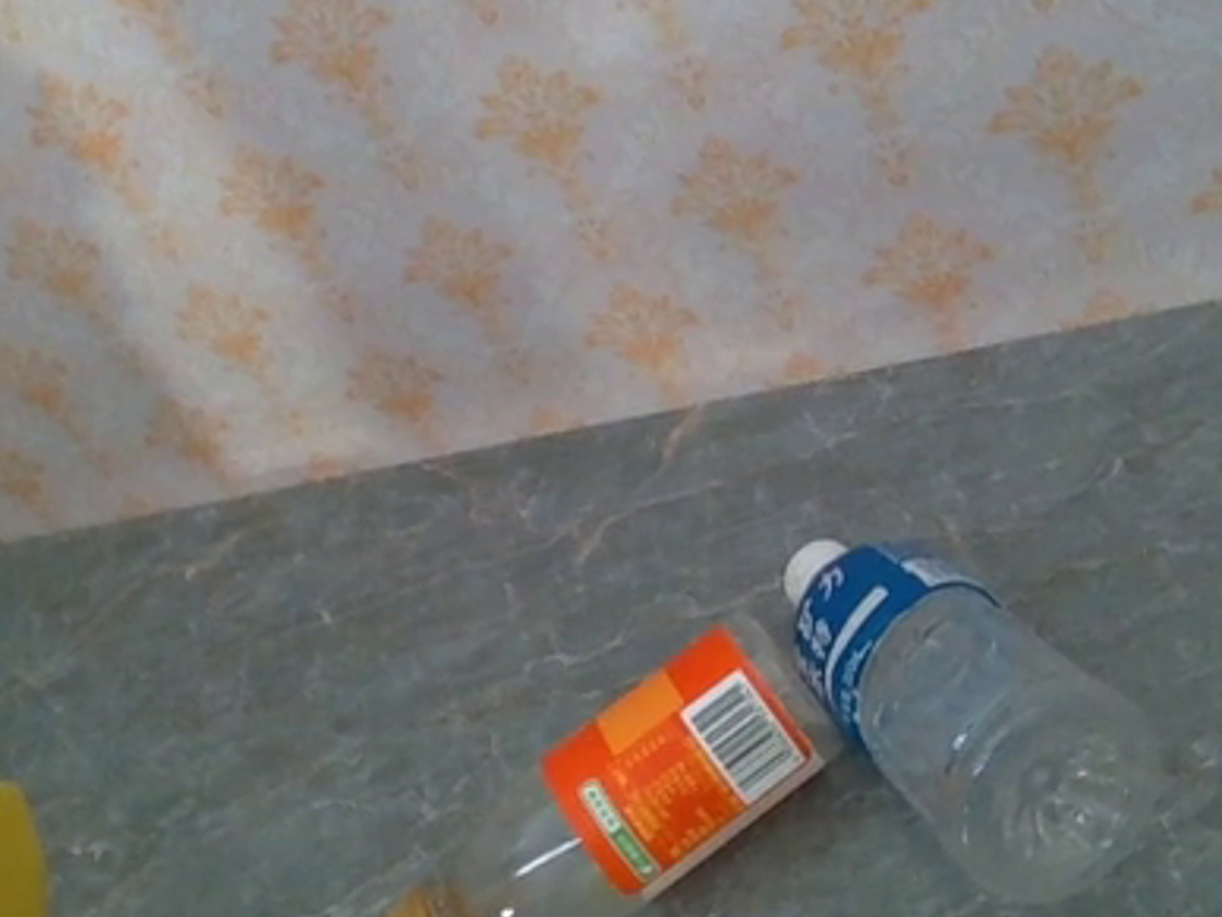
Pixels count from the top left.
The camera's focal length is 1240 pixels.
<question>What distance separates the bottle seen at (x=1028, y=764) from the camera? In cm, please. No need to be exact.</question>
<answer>Looks like 32 cm.</answer>
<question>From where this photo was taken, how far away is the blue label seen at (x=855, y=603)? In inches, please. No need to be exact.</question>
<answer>The depth is 16 in.</answer>
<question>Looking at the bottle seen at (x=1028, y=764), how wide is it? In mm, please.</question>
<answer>59 mm</answer>
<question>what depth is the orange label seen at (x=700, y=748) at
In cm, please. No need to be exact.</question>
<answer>It's roughly 39 cm from the lens.</answer>
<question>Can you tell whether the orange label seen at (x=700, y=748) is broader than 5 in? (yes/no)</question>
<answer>no</answer>
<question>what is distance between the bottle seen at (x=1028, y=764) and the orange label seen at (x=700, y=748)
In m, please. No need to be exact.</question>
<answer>Just about 0.11 m.</answer>
